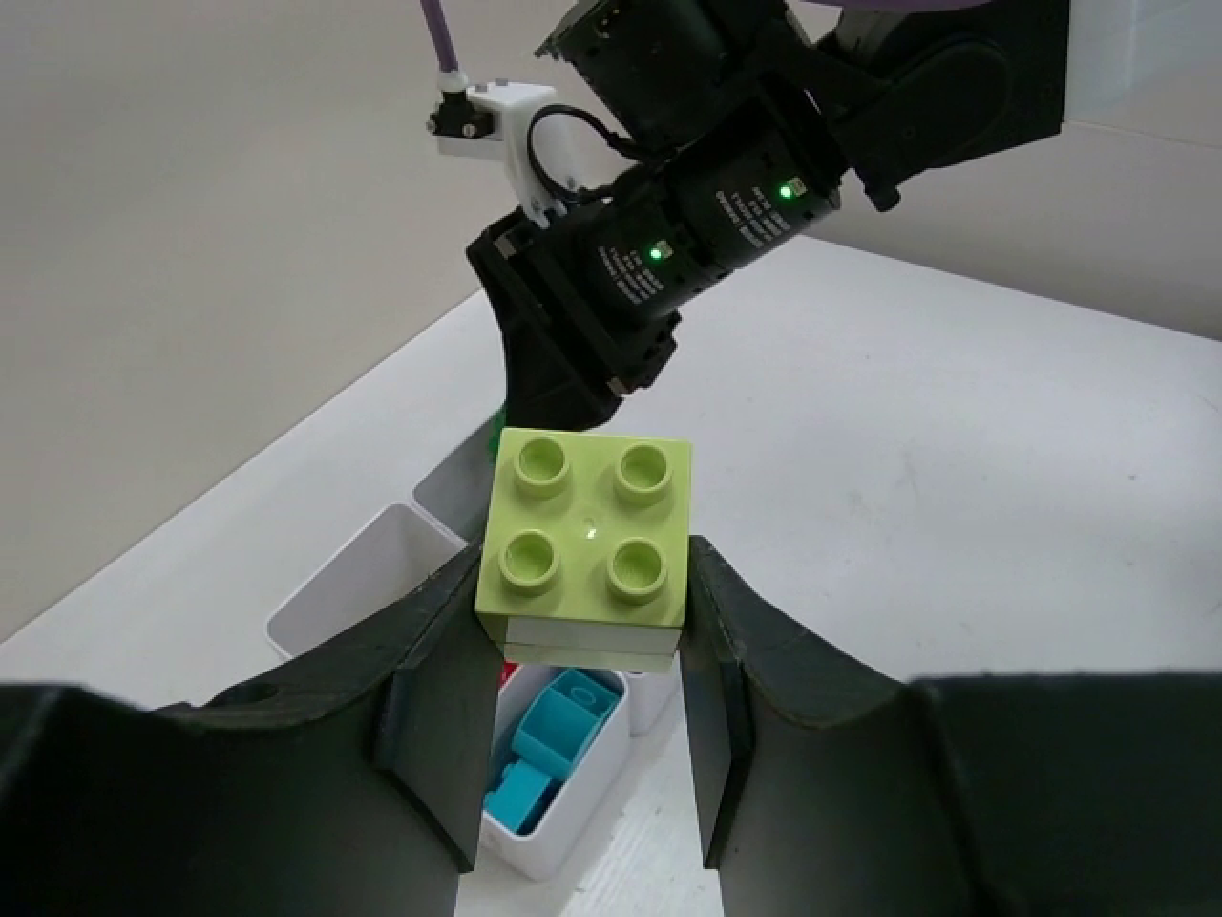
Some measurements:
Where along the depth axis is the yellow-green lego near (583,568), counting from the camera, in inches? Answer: 4.4 in
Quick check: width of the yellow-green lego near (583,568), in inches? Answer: 1.2 in
